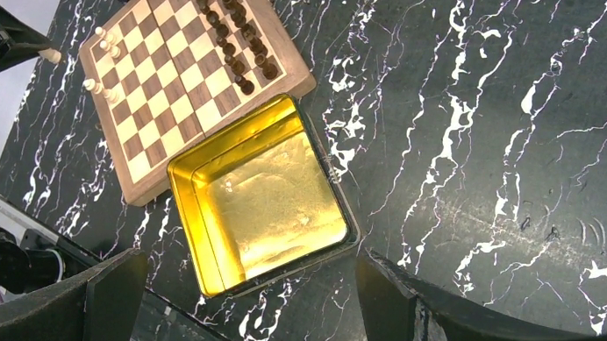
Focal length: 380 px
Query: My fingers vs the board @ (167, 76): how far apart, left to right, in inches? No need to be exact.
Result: My estimate is 5 in to the left.
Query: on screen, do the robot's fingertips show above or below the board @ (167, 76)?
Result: The robot's fingertips appear below the board @ (167, 76) in the picture.
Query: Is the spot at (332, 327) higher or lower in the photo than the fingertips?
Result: The spot at (332, 327) is lower in the photo.
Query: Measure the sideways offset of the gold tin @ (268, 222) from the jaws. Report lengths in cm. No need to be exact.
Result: Probably 1 cm to the right.
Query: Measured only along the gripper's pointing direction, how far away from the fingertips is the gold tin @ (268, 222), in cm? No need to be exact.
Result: 19 cm from the fingertips.
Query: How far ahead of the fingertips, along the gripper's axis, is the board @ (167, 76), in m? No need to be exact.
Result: Something like 0.38 m.
